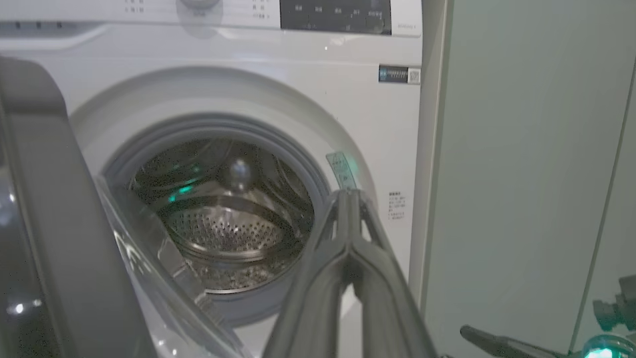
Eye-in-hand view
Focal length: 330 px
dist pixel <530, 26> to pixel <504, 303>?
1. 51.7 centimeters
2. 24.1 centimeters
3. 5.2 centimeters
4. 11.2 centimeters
1.
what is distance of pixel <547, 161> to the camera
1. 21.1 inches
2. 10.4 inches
1.
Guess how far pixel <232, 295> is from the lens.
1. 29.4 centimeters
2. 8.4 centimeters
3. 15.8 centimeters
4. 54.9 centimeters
4.
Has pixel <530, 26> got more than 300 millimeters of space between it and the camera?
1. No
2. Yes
2.
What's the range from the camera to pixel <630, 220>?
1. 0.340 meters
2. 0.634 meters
2.
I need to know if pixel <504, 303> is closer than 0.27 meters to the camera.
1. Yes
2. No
2.
